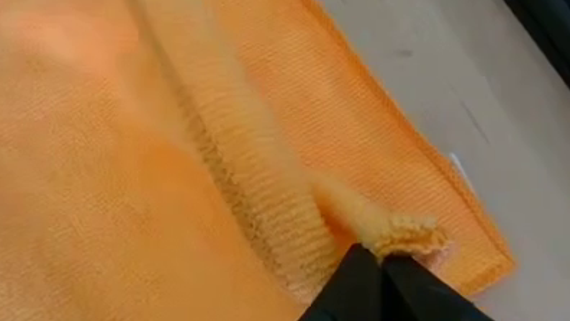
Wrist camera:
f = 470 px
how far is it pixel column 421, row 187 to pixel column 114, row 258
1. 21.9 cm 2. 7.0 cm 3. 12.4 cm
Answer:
3. 12.4 cm
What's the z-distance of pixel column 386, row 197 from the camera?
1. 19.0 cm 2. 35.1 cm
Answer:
1. 19.0 cm
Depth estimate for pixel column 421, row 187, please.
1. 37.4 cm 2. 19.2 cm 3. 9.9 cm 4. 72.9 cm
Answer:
2. 19.2 cm
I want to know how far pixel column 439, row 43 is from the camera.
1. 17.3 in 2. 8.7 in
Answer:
2. 8.7 in
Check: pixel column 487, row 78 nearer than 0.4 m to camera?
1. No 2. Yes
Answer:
2. Yes
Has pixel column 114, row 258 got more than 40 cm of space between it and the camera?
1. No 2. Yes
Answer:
1. No
